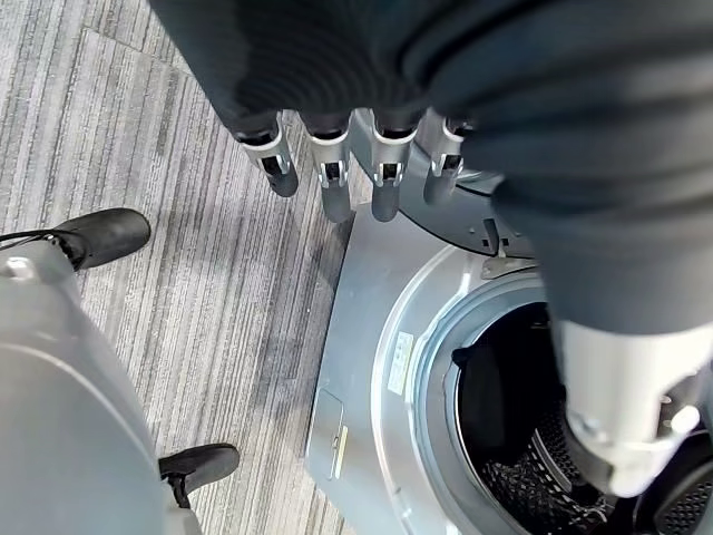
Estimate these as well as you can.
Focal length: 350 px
How far do you reckon the spot at (x=694, y=291) is from the spot at (x=75, y=62) in inches? Round it. Leave out the unit.
=> 25
What distance separates the spot at (x=101, y=386) from the camera in inches? Round it. Leave out the unit.
=> 7
what is distance between the spot at (x=262, y=284) and the spot at (x=19, y=144)
Measure in inches. Round it. Leave out the unit.
=> 14
What is the Euclidean distance between the spot at (x=101, y=386) and the spot at (x=264, y=180) in inches? Round it. Leave out the unit.
=> 19
